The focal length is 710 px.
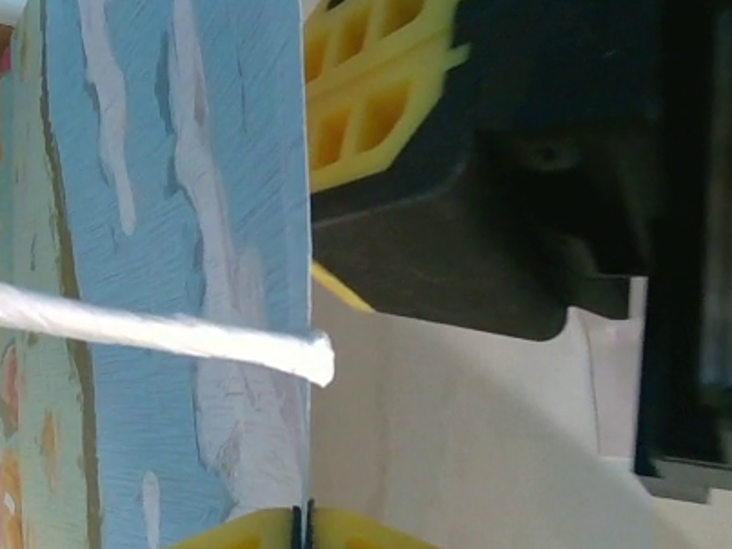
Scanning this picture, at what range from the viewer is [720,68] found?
0.07m

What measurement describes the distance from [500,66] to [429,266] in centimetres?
3.2

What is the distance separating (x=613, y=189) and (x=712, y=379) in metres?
0.03

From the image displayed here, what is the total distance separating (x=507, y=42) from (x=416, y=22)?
20mm

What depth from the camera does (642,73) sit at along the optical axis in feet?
0.24

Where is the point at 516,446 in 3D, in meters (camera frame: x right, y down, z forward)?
(0.059, 0.069, 0.288)

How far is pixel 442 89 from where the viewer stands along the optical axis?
90mm

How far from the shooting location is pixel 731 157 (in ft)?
0.23

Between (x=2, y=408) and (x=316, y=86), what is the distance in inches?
8.08

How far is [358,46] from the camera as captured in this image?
0.368 ft

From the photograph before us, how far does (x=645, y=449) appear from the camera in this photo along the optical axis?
3.24 inches

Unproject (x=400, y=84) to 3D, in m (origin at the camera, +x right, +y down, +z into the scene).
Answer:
(0.004, -0.026, 0.097)

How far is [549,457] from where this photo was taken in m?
0.29

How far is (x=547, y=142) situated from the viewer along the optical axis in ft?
0.26

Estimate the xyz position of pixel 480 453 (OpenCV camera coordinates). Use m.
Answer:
(0.044, 0.071, 0.283)

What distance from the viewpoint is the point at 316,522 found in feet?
0.27

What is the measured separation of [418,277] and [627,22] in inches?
1.87

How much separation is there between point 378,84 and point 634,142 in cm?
4.0
